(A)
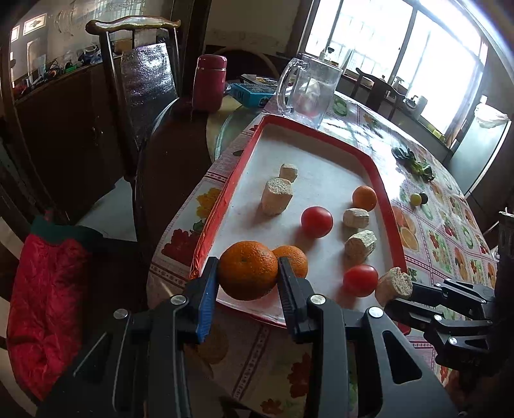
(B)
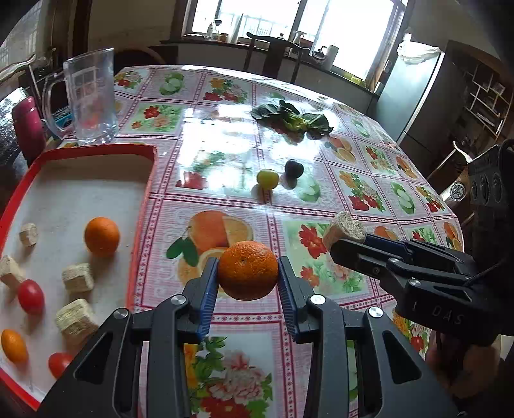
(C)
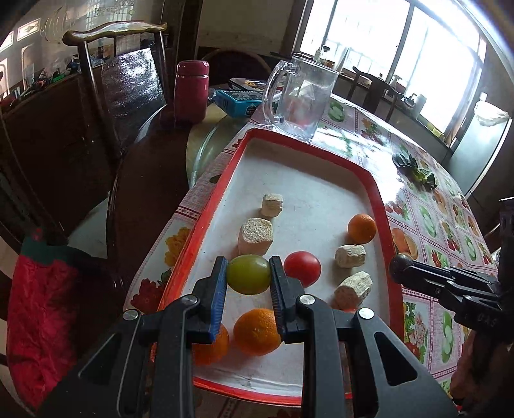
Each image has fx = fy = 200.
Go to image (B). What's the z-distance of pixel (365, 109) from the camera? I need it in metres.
1.435 m

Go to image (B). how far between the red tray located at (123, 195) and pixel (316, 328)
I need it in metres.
0.215 m

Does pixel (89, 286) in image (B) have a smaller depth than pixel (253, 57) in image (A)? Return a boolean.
True

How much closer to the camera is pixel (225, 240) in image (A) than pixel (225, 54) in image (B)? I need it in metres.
0.960 m

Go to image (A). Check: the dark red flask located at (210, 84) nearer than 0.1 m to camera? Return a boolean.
False

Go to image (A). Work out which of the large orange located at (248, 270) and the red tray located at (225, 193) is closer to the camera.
The large orange

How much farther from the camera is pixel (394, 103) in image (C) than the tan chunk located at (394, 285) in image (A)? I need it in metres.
0.942 m

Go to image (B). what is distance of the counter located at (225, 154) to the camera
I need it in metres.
0.273 m

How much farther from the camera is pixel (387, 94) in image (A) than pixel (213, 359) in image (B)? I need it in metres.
1.024 m

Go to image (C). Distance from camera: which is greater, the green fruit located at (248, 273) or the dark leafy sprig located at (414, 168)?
The dark leafy sprig

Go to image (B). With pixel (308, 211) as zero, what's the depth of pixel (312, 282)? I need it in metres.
-0.061 m

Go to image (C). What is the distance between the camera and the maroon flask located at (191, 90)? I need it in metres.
0.319 m

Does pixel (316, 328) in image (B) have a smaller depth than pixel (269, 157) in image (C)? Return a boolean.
True

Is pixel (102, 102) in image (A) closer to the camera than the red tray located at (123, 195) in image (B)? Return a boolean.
False

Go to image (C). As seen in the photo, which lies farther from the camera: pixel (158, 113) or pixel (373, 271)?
Pixel (158, 113)

